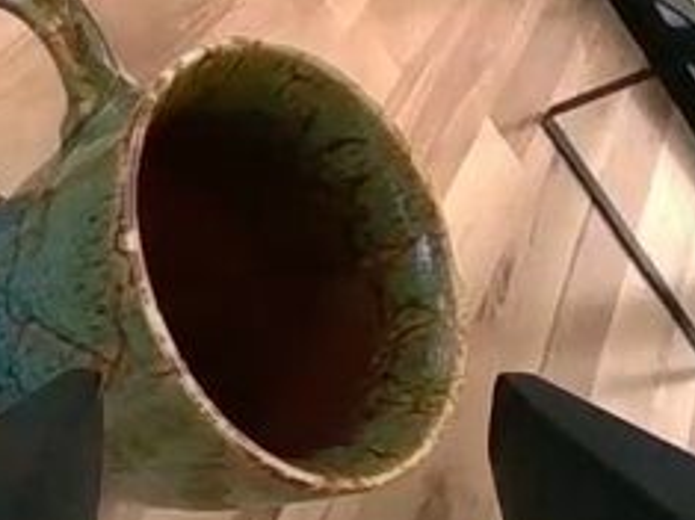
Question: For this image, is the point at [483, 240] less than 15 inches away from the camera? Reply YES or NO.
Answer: NO.

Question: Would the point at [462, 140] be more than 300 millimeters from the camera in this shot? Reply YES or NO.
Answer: YES.

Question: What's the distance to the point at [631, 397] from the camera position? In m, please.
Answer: 0.542 meters.

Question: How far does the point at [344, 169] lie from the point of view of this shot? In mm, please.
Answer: 248 millimeters.

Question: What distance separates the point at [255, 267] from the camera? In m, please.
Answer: 0.270 meters.

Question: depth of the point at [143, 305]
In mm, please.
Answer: 173 millimeters.

